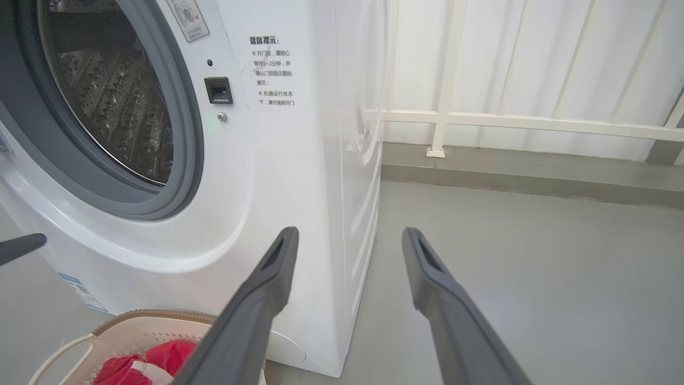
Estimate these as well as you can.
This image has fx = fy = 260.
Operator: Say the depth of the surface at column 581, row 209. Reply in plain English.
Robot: The depth is 88 centimeters.
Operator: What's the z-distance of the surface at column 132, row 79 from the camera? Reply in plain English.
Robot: It's about 58 centimeters away.
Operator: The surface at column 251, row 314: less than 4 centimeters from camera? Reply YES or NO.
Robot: NO
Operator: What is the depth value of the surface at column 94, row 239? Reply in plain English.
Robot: 41 centimeters or so.
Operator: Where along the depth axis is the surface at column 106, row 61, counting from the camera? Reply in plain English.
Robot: It's roughly 53 centimeters from the lens.
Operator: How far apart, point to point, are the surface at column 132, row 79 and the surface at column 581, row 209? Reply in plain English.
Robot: Looks like 137 centimeters.
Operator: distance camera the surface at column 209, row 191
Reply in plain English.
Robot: Close to 30 centimeters.
